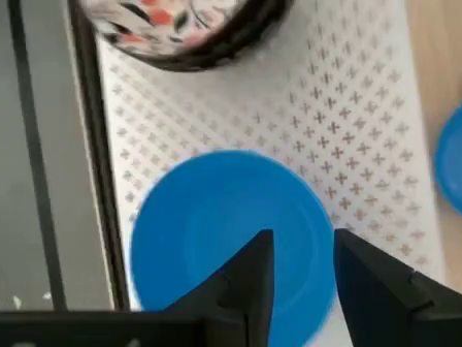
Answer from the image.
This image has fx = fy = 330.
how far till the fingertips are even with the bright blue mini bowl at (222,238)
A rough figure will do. About 11 centimeters.
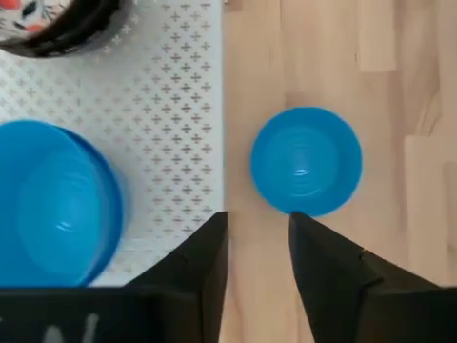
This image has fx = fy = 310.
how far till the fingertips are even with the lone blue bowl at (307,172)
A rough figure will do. About 25 centimeters.
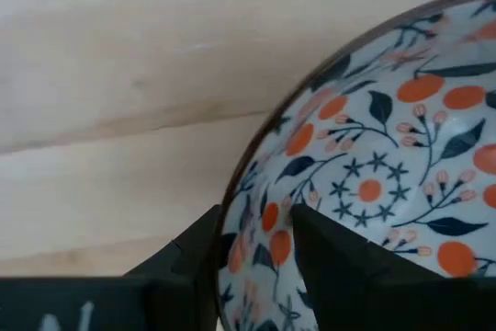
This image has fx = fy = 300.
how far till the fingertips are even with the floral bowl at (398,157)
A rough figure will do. About 1 centimeter.
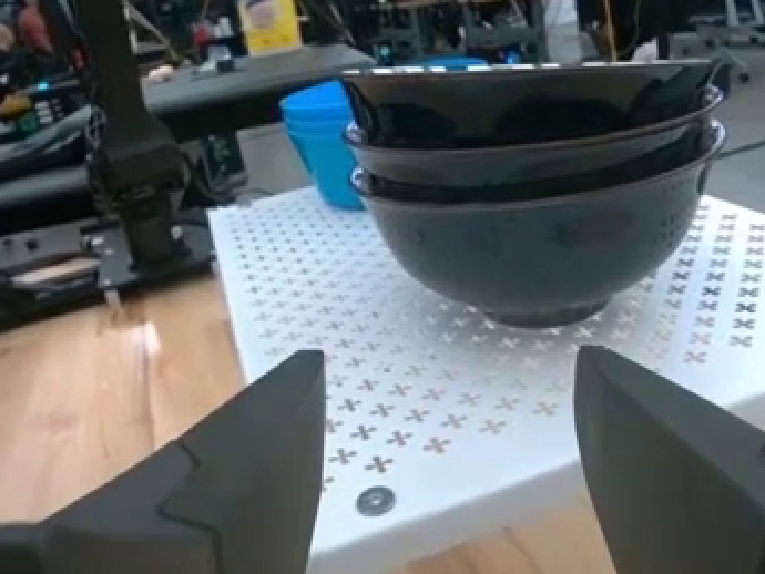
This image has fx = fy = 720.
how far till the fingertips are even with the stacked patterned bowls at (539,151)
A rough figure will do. About 8 centimeters.
